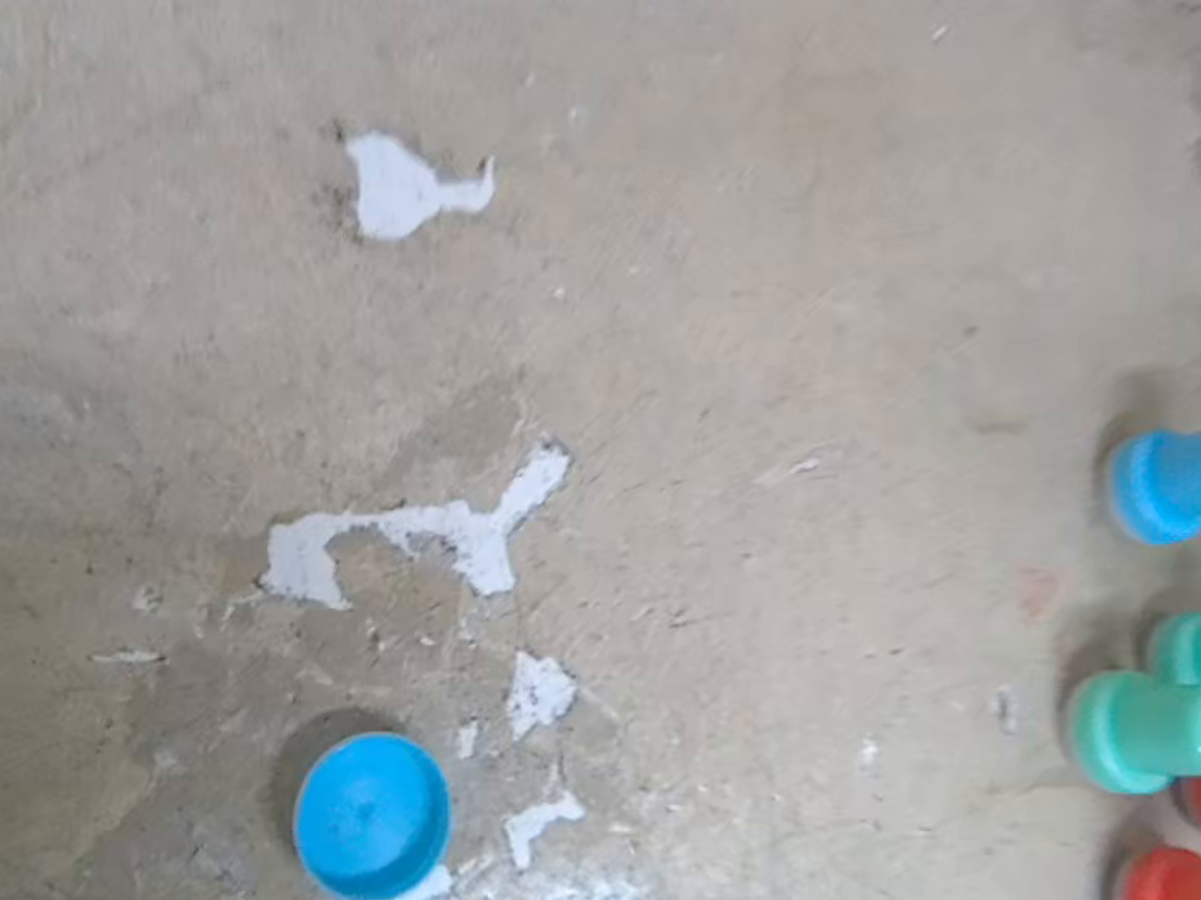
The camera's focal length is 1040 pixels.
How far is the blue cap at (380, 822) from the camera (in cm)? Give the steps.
True span ~ 2.6 cm
Opposite edges: (294, 822), (452, 822)
Span in the image = 452 - 294 = 158 px
Distance from the camera = focal length * true span / span in the image = 1040 * 2.6 / 158 = 17.1 cm
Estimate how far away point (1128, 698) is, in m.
0.23
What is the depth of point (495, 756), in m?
0.19
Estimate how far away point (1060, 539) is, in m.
0.25
